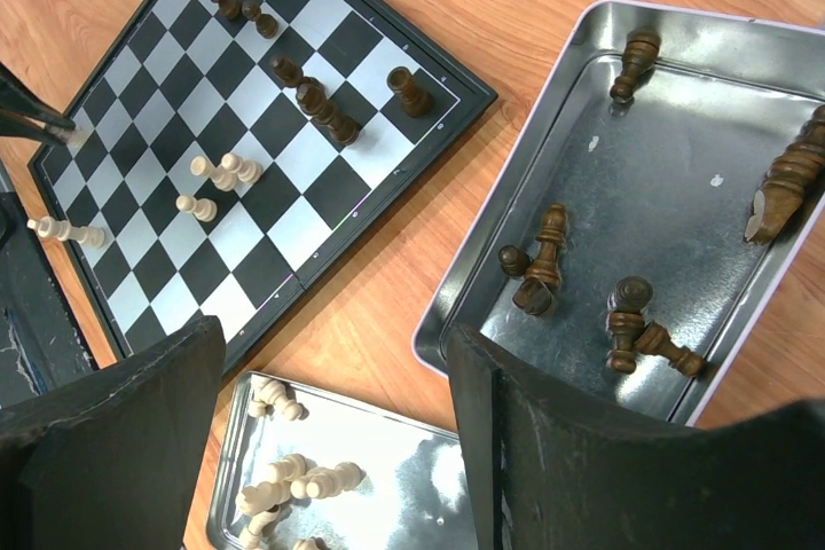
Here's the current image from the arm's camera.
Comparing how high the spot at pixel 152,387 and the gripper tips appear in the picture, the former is lower.
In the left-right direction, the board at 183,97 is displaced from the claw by 0.127 m left.
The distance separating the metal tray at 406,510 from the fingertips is 0.175 m.
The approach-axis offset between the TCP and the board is 0.267 m.
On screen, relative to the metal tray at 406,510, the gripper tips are higher.
